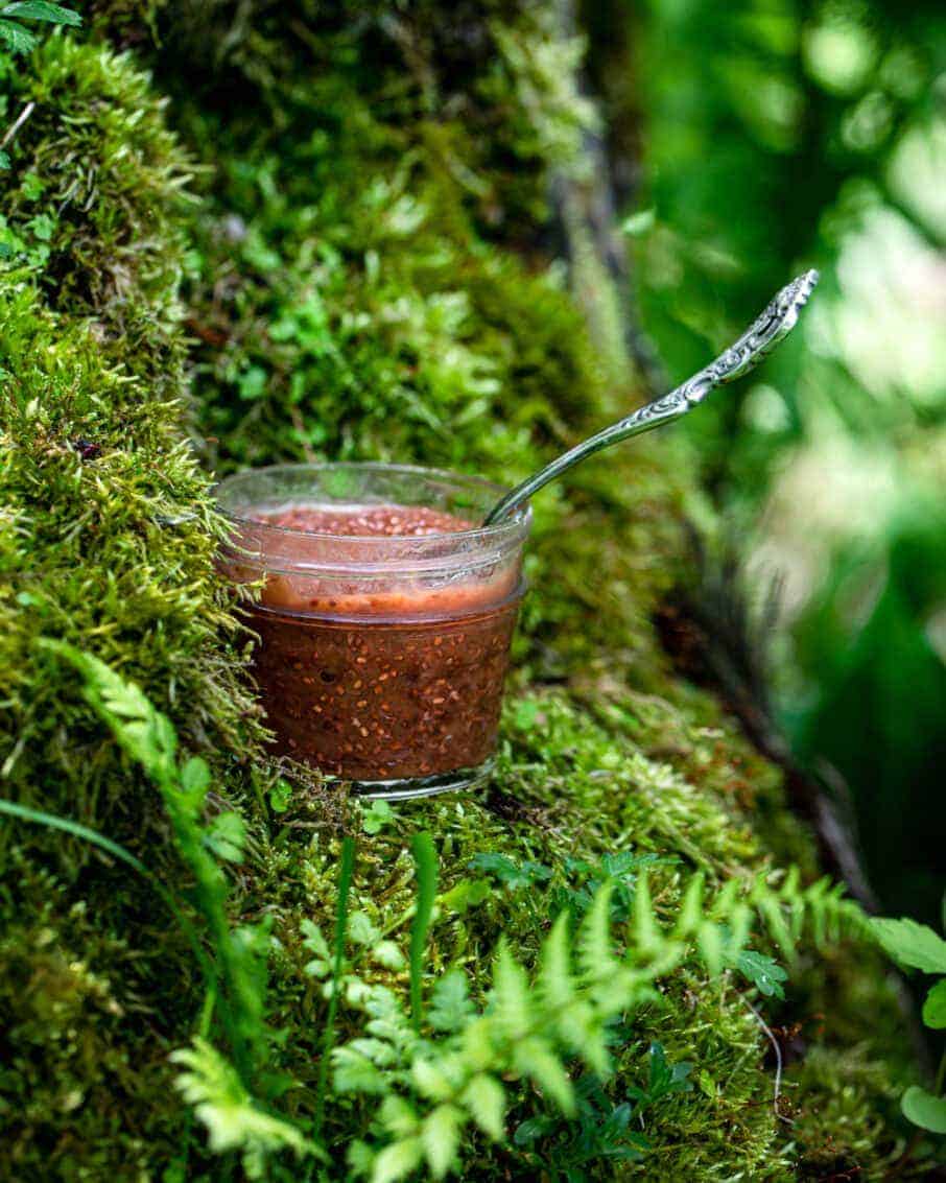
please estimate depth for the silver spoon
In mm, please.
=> 413
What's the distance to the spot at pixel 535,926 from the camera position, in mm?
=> 410
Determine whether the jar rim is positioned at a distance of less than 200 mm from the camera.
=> no
